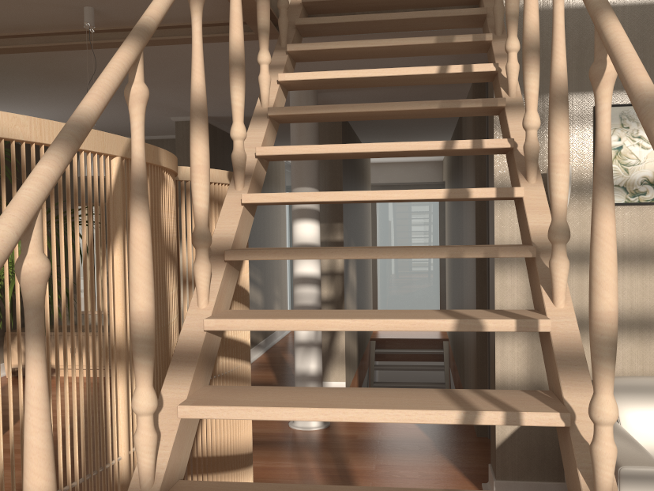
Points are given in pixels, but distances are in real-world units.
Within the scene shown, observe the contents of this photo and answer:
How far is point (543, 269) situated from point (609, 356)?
561 mm

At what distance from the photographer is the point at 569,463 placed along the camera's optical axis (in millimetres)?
1493

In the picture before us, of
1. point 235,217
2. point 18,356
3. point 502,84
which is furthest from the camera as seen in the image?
point 502,84

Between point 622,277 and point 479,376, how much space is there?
1.49 meters

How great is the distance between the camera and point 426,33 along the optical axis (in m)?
3.60

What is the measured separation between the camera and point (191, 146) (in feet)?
6.11

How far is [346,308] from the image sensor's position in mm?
6071

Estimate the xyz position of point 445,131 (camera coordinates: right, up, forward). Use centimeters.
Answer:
(121, 117, 723)

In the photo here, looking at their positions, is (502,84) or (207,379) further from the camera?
(502,84)

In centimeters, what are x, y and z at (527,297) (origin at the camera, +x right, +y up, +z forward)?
(100, -26, 352)

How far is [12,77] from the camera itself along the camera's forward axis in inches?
174

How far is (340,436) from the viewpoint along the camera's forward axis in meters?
4.75

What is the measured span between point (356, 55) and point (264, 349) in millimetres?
5567

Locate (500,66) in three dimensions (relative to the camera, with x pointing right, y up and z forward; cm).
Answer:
(68, 70, 277)

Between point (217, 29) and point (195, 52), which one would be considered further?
point (217, 29)

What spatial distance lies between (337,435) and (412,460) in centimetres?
71

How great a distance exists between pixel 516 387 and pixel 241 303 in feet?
5.11

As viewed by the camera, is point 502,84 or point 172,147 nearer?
point 502,84

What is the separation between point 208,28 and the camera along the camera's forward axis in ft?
11.9

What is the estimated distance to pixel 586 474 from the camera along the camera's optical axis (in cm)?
140

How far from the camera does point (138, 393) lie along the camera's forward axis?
4.77 ft

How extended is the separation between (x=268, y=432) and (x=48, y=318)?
11.9 feet

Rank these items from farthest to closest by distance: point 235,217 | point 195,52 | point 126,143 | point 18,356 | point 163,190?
point 235,217
point 163,190
point 195,52
point 126,143
point 18,356
